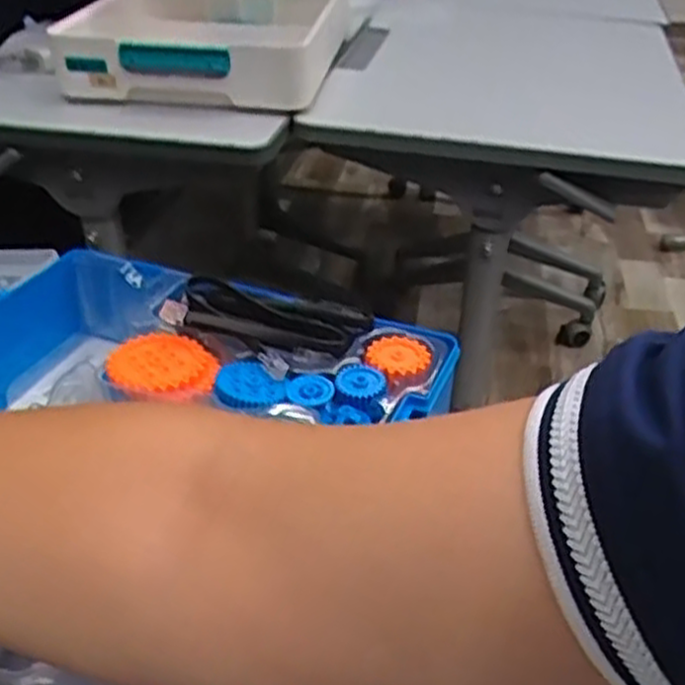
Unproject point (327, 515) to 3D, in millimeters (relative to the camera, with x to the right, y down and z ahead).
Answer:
(-4, 45, 203)

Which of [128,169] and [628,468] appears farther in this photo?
[128,169]

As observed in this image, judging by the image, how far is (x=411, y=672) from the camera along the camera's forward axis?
194 millimetres

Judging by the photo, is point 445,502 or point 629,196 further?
point 629,196

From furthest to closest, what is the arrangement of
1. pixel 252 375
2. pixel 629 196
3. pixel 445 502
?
pixel 629 196 → pixel 252 375 → pixel 445 502

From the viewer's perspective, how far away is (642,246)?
1969 mm

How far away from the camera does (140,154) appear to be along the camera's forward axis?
892 mm

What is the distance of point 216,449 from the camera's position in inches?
9.56

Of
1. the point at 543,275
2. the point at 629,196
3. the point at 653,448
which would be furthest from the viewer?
the point at 543,275

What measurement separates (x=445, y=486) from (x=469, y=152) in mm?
738

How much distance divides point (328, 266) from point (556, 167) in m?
0.927

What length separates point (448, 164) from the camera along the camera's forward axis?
916mm

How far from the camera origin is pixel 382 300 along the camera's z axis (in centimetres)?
190.0

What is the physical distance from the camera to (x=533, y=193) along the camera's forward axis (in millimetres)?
914

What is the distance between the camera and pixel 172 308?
43.5 cm

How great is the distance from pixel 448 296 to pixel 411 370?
1.348 m

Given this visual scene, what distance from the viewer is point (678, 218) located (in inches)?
78.57

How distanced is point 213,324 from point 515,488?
282mm

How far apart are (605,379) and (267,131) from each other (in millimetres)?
801

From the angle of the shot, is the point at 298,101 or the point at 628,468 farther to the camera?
the point at 298,101

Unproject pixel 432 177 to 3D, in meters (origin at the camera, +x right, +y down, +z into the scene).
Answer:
(0.108, -0.194, 0.955)

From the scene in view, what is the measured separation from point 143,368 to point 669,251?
5.588 feet

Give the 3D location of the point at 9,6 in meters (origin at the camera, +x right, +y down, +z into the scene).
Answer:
(-0.403, -0.405, 1.047)
